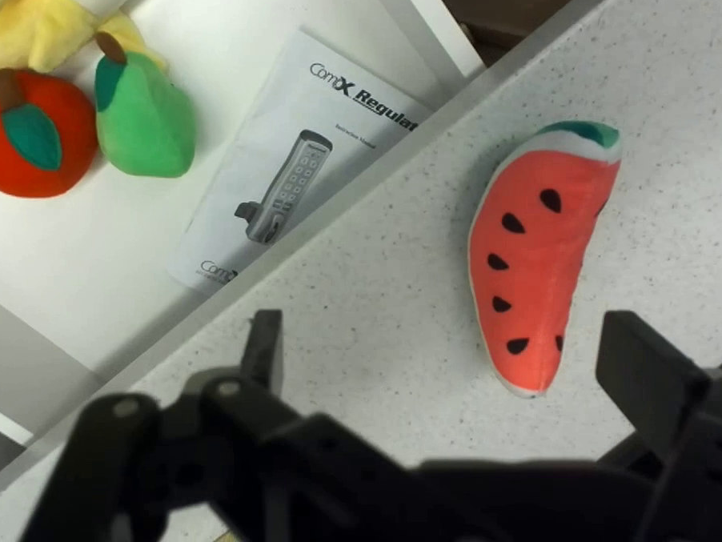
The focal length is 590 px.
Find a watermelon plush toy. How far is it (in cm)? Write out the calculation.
Position in the image: (527, 262)
Endpoints: (470, 231), (582, 266)
Span in pixels = sqrt((582 - 470)^2 + (266 - 231)^2) = 117 px
True span ≈ 5.0 cm
Distance = focal length * true span / span in pixels = 590 * 5.0 / 117 = 25.2 cm
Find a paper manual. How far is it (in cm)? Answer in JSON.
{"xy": [298, 158], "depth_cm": 43.1}
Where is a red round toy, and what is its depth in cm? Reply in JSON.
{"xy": [26, 134], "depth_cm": 34.3}
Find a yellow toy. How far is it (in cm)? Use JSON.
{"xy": [42, 22], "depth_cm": 32.7}
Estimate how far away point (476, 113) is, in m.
0.272
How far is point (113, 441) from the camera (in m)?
0.099
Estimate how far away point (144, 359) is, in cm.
33.8
